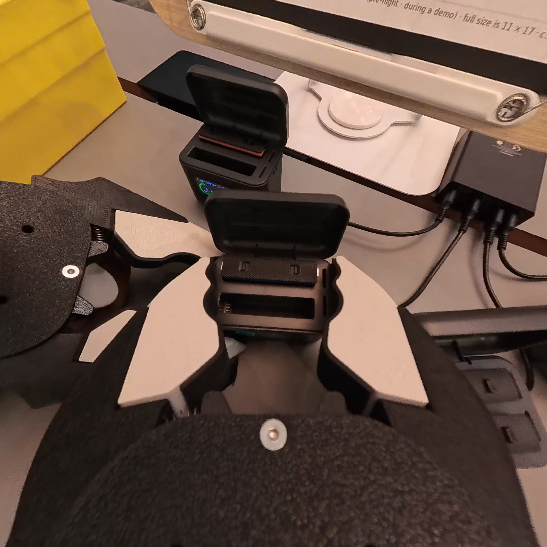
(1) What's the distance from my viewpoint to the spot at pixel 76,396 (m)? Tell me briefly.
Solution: Estimated at 0.060 meters.
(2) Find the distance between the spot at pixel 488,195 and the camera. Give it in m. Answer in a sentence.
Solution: It's 0.196 meters away.
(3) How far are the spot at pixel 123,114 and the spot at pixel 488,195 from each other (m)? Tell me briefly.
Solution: About 0.391 meters, straight-line.
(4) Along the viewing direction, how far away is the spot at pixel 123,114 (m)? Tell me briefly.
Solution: Maybe 0.274 meters.
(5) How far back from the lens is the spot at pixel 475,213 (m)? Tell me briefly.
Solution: Close to 0.196 meters.
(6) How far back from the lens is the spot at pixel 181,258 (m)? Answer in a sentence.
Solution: That's 0.147 meters.
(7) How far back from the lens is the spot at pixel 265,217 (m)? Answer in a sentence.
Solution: It's about 0.126 meters away.
